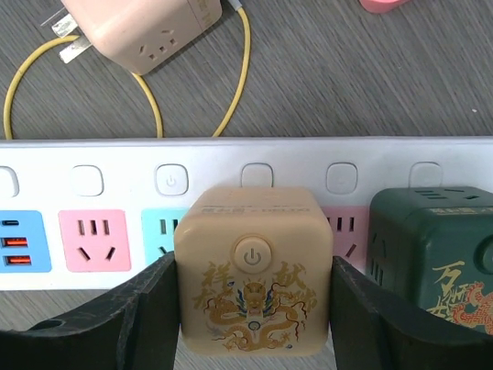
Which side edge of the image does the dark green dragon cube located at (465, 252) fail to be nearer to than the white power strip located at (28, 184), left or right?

Left.

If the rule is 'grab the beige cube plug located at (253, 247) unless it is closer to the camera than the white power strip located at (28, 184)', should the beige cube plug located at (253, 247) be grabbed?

No.

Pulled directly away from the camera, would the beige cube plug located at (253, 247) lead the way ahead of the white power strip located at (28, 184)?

No.

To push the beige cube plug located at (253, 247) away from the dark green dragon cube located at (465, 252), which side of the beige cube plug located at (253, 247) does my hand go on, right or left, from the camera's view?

Right.

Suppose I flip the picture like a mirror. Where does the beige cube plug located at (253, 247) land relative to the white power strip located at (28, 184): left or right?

Left.

